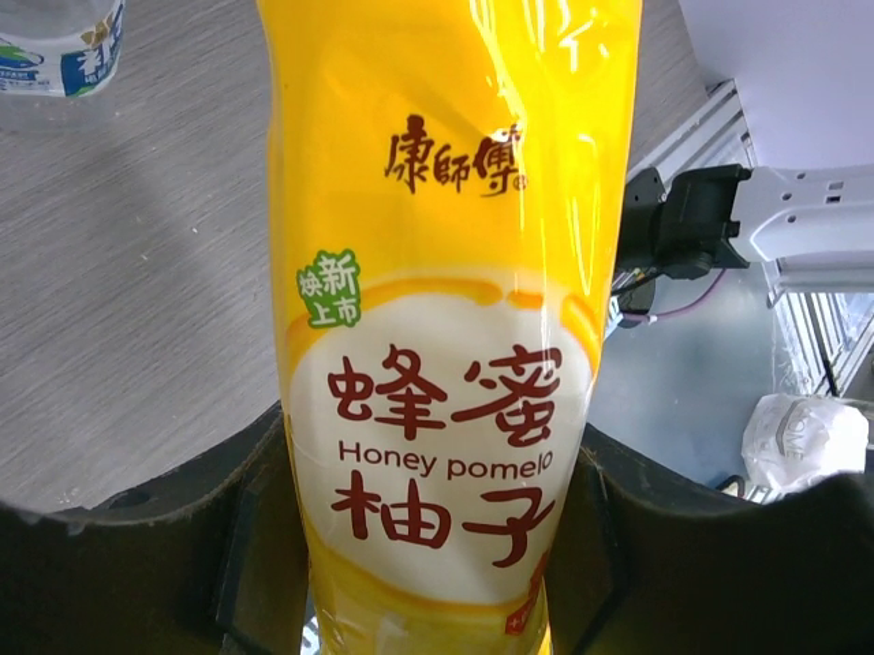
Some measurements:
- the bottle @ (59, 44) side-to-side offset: Left by 13.0 cm.
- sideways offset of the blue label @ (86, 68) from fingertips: Left by 14.0 cm.
